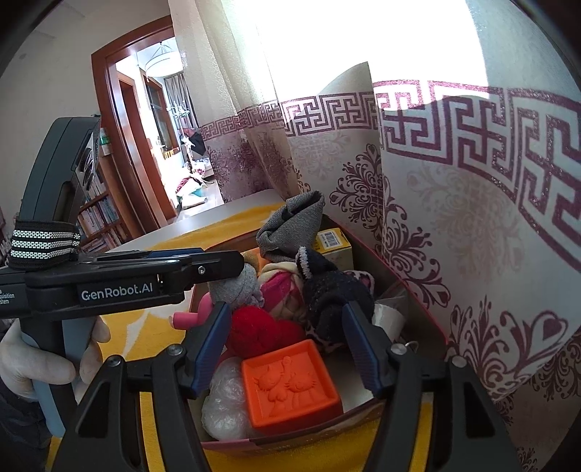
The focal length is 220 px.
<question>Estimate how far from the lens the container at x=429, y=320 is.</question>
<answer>12.5 cm, roughly.</answer>
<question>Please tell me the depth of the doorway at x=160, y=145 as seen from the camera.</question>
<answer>It's 268.8 cm away.</answer>
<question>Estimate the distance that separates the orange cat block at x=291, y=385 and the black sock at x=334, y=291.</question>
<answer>My estimate is 6.6 cm.</answer>
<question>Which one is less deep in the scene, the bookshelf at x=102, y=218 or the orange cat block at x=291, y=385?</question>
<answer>It looks like the orange cat block is nearer.</answer>
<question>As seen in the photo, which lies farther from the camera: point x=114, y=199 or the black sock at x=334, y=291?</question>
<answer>Point x=114, y=199, it's more distant.</answer>
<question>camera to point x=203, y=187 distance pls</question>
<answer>Depth: 347.9 cm.</answer>
